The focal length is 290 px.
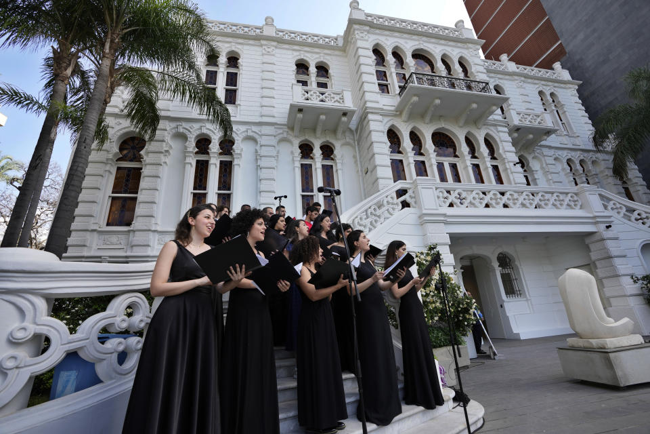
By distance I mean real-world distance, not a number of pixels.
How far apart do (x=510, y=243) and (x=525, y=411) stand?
982 centimetres

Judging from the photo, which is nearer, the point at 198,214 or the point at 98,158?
the point at 198,214

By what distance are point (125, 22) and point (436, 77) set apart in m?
11.4

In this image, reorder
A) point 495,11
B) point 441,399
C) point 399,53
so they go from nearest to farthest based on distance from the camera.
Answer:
point 441,399, point 399,53, point 495,11

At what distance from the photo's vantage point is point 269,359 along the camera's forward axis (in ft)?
7.88

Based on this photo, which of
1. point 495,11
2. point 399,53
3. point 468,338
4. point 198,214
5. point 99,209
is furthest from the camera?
point 495,11

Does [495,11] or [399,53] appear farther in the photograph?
[495,11]

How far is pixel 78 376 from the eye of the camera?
2.04 m

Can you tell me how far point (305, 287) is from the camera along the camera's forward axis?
2824 millimetres

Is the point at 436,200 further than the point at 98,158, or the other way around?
the point at 98,158

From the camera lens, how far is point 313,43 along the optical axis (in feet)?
46.3

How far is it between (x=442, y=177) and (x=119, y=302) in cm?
1224

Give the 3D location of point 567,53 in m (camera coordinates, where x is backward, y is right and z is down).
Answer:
(-19.27, 16.30, -10.93)

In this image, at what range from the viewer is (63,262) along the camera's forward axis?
6.40 ft

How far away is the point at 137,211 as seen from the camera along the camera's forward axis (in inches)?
386

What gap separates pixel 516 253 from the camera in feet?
38.6

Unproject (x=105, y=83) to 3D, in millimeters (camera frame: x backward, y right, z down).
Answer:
(-7387, -5639, -3443)

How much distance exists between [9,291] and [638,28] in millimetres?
25513

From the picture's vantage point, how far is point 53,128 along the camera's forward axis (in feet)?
23.9

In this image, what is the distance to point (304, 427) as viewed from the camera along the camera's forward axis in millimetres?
2654

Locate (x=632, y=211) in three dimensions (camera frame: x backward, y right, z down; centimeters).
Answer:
(-1087, 1166, -19)

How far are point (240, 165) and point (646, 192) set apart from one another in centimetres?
2028

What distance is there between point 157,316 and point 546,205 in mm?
11652
